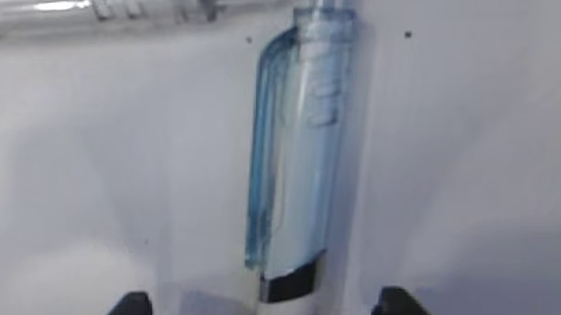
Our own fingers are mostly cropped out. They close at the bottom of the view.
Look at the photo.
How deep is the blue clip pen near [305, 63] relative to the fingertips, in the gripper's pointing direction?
1.1 centimetres
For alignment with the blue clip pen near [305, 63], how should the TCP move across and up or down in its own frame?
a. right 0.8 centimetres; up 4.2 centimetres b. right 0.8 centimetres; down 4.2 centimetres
a
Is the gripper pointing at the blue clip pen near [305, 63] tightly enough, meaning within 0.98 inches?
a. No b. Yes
a
